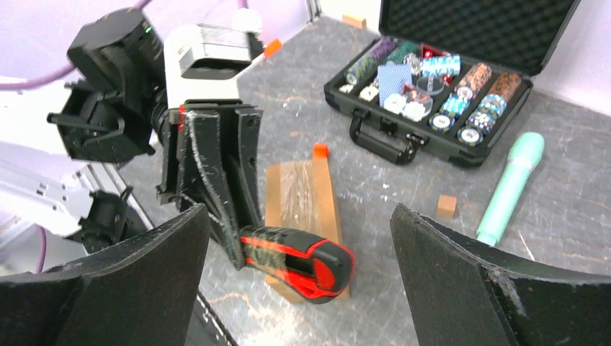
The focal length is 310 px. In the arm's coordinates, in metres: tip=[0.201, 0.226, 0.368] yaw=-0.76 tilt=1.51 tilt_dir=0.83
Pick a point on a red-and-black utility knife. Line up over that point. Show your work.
Red-and-black utility knife: at (300, 257)
Going straight down, the gripper lands at: (313, 237)
Gap right in the image ≈ -0.009 m
Gap up in the image ≈ -0.010 m
Image right, in the arm's axes = (cos(yaw), sin(yaw)) = (cos(-0.76), sin(-0.76)) = (0.725, -0.689)
Image up, in the arm's axes = (-sin(yaw), cos(yaw)) = (0.689, 0.725)
Move = gap right × image right + gap up × image up = -0.009 × (0.725, -0.689) + (-0.010) × (0.689, 0.725) = (-0.013, -0.001) m
Goal = tip + move = (0.201, 0.226) + (-0.013, -0.001) = (0.188, 0.225) m
Length of the move = √((-0.013)² + (-0.001)²) = 0.013 m
Lined up to begin with (within 0.02 m)? 0.013 < 0.02, so yes
